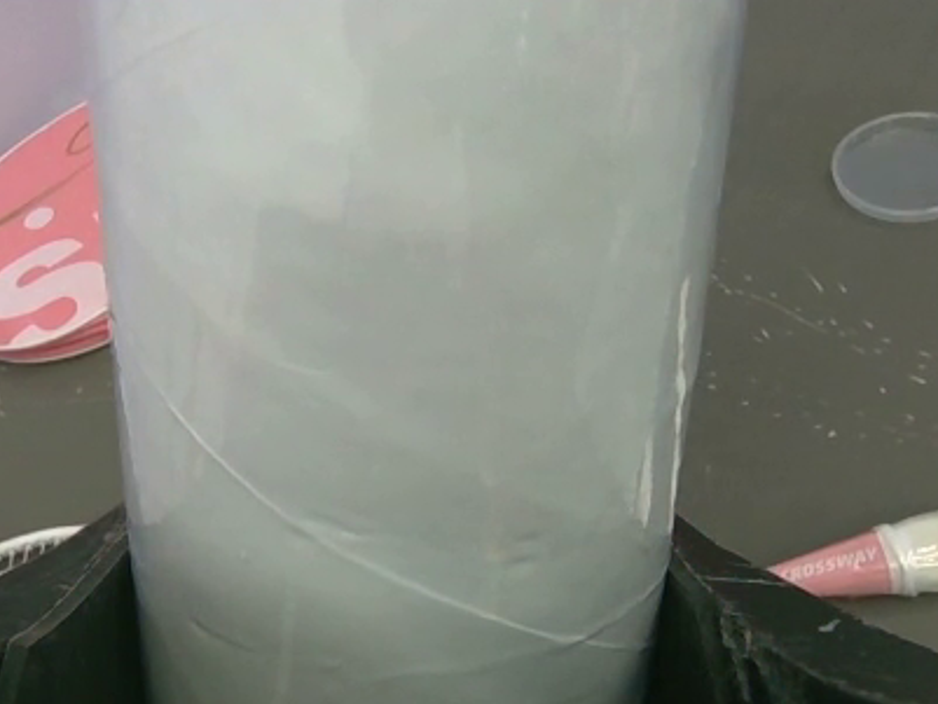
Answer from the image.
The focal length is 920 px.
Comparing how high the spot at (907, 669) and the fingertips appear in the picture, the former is lower.
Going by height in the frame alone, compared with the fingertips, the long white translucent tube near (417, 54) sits higher.
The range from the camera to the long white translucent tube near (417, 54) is 2.5 inches.
